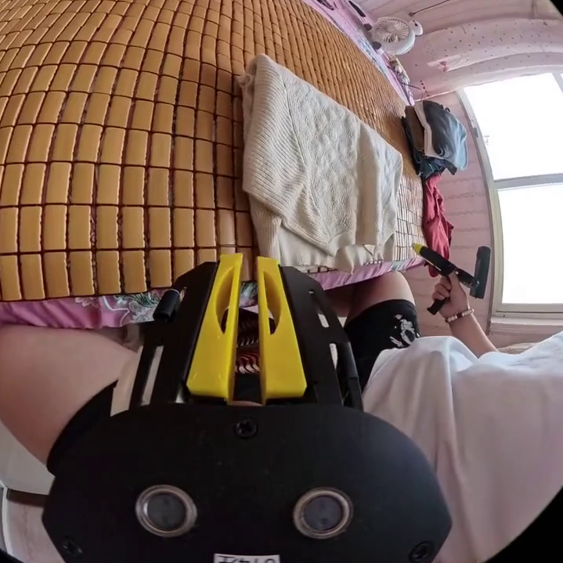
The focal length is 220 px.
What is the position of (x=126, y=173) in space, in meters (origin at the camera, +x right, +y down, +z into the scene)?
(-0.126, -0.087, 0.138)

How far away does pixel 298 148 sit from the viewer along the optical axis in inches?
8.67

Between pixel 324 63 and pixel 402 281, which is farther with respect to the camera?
pixel 402 281

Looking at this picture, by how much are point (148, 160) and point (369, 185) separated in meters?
0.321

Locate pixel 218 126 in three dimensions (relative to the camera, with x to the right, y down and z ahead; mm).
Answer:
(-63, -160, 186)

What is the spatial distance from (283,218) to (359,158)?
0.206m

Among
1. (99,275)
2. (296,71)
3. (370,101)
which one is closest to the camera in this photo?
(99,275)

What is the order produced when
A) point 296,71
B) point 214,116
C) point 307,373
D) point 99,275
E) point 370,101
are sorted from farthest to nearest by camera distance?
1. point 370,101
2. point 296,71
3. point 214,116
4. point 99,275
5. point 307,373

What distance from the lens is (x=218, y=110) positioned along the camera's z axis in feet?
0.604

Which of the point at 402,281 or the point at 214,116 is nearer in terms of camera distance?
the point at 214,116

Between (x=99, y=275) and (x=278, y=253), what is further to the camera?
(x=278, y=253)

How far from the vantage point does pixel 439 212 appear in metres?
0.856

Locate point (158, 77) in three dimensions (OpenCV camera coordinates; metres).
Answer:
(-0.117, -0.201, 0.134)

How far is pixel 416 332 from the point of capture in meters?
0.420

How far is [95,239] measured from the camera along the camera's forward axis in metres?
0.129

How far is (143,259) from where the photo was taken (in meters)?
0.156

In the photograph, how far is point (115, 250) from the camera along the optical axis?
14.1 centimetres

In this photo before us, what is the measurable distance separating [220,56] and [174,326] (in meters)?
0.309

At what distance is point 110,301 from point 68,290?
37mm

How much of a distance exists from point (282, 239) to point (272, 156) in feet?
0.293

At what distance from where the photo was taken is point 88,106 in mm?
99

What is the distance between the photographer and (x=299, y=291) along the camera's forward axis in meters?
0.099

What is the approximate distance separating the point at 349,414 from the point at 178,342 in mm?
59
